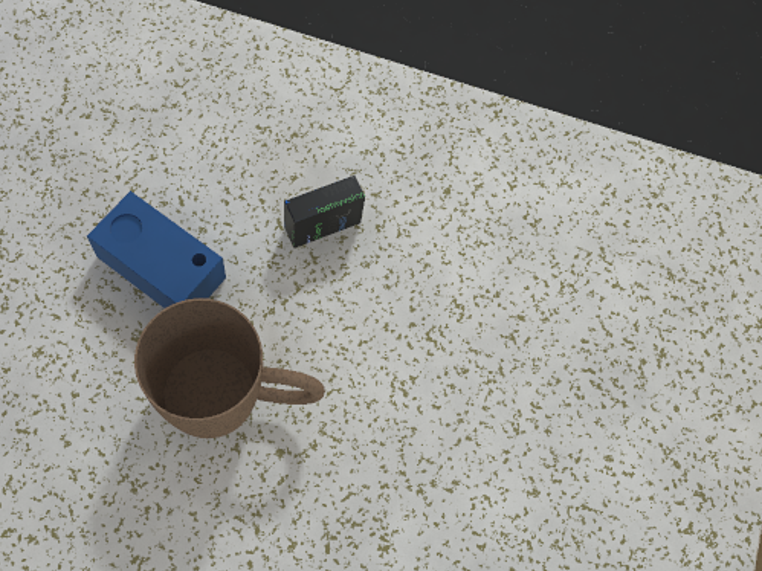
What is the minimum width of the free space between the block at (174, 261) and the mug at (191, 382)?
1.8 centimeters

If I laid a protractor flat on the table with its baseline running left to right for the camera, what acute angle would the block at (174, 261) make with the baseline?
36°

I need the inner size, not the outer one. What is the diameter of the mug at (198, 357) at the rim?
7.7 centimeters

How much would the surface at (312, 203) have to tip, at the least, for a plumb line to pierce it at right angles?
0°

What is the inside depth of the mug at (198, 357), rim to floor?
7.9 centimeters

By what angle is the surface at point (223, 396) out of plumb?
90°

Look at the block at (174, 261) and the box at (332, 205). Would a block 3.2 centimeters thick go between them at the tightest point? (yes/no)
yes

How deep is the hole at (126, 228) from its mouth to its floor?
0.3 centimeters

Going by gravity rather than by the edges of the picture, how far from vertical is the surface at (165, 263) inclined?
90°

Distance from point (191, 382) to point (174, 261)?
8.7 centimeters

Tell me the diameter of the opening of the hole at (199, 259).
1.0 centimeters

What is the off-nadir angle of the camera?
24°

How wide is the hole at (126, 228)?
2.3 centimeters

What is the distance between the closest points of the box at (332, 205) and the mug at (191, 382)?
9.0 centimeters

